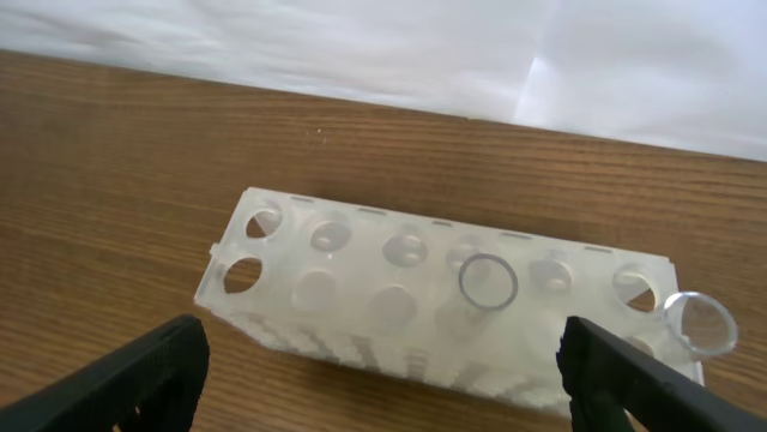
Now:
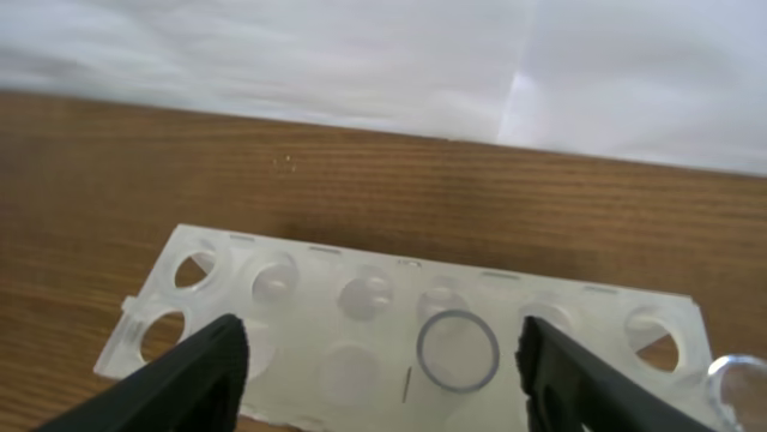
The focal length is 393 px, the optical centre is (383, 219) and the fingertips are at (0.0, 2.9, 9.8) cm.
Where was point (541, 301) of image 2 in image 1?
[548, 258]
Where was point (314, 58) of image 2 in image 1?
[347, 38]
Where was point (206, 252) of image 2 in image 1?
[268, 211]
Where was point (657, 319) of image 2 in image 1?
[640, 275]
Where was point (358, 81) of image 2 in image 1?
[387, 61]
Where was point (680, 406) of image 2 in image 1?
[647, 335]
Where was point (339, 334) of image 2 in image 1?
[385, 277]
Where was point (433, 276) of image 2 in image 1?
[460, 235]
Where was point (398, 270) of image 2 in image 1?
[432, 229]
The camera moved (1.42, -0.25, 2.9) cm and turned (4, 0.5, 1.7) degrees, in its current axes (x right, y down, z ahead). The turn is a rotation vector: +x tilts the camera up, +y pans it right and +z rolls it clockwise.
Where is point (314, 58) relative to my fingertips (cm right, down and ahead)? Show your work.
In image 1: (347, 38)
Lens distortion: small
Corrected for the turn = (347, 38) rotated by (-4, -0.5, -1.7) degrees = (340, 71)
Shift in x = 340 - 314 = 26 px
Pixels from centre = 340 - 383 = -43 px
Depth = (focal length * move right - pixels from centre * move ahead) / shift = (393 * 1.42 - (-43) * 2.9) / 26 = (558.06 - (-124.7)) / 26 = 682.76 / 26 = 26.3 cm
Right of the camera ≈ -4.7 cm
Down from the camera ≈ -10.9 cm
From the fingertips = (right, down, depth) - fingertips = (-4.7, -10.9, 26.3) - (0.0, 2.9, 9.8) = (-4.7, -13.8, 16.5) cm
Between the fingers? no
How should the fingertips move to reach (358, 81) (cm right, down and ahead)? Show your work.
In image 1: (387, 61)
Lens distortion: small
Corrected for the turn = (387, 61) rotated by (-4, -0.5, -1.7) degrees = (379, 92)
Shift in x = 379 - 358 = 21 px
Pixels from centre = 379 - 383 = -4 px
Depth = (focal length * move right - pixels from centre * move ahead) / shift = (393 * 1.42 - (-4) * 2.9) / 21 = (558.06 - (-11.6)) / 21 = 569.66 / 21 = 27.1 cm
Right of the camera = (x - centre x) * depth / focal length = (358 - 383) * 27.1 / 393 = -1.7 cm
Down from the camera = (y - centre y) * depth / focal length = (81 - 219) * 27.1 / 393 = -9.5 cm
From the fingertips = (right, down, depth) - fingertips = (-1.7, -9.5, 27.1) - (0.0, 2.9, 9.8) = (-1.7, -12.4, 17.3) cm
Between the fingers? no
